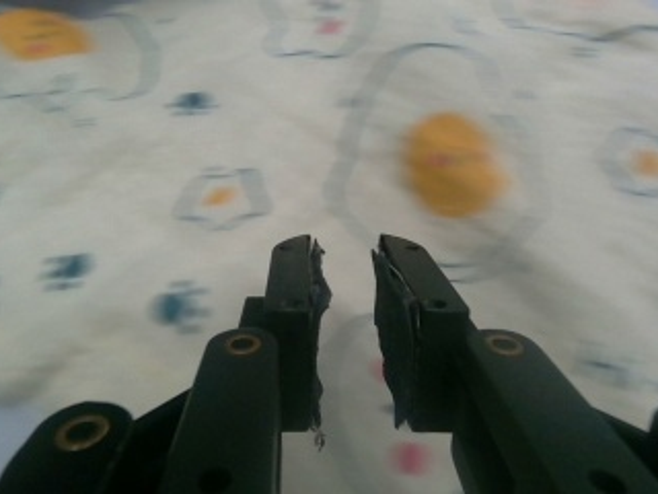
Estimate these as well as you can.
**Question:** Camera-to-cloth at (212, 124) range? Tell me briefly.
**Answer:** Looks like 180 mm.

**Question:** depth of the surface at (426, 305)
Tell me briefly.
**Answer:** Somewhere near 76 mm.

**Question:** How far away from the viewer does the surface at (112, 182) sit? Tell me briefly.
**Answer:** 168 mm from the camera.

**Question:** Tell me if the surface at (75, 58) is beyond 300 mm from the camera.
**Answer:** no

**Question:** Give me the depth of the surface at (87, 54). Tell me briefly.
**Answer:** Around 201 mm.

**Question:** Measured from the camera, is the surface at (387, 318) farther than the surface at (159, 400)?
**Answer:** no

**Question:** distance camera the surface at (297, 112)
Tell me briefly.
**Answer:** Roughly 182 mm from the viewpoint.

